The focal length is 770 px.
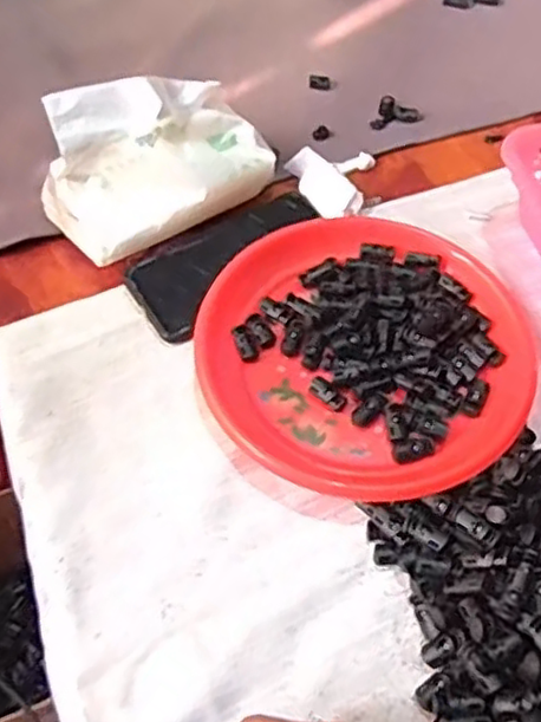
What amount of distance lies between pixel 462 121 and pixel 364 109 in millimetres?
91

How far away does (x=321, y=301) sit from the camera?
0.559 m

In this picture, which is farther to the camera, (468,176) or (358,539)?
(468,176)

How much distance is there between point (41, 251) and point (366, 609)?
14.32 inches

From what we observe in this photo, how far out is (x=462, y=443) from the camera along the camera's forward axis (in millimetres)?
493

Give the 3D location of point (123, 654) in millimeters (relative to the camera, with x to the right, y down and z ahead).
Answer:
(-81, 162, 437)

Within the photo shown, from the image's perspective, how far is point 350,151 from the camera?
667 millimetres

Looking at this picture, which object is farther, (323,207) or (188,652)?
(323,207)

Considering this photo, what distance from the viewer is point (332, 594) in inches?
17.72

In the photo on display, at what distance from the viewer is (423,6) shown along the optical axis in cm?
78.5

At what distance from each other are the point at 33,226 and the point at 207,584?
320mm

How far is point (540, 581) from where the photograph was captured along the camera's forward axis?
16.00 inches

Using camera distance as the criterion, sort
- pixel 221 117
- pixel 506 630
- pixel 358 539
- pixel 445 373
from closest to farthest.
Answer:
pixel 506 630
pixel 358 539
pixel 445 373
pixel 221 117

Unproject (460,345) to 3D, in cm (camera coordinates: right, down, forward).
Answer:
(13.3, -1.1, 52.7)

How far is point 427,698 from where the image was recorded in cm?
41.6

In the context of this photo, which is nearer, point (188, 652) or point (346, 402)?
point (188, 652)

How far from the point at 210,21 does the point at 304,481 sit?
1.715 ft

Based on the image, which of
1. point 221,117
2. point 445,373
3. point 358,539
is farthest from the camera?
point 221,117

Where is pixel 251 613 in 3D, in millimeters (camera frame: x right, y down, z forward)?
(-11, 145, 447)

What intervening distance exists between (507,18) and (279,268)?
1.407ft

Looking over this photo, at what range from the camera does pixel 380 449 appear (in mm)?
496

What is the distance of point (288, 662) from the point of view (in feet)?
1.414

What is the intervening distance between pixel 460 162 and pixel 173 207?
259 millimetres
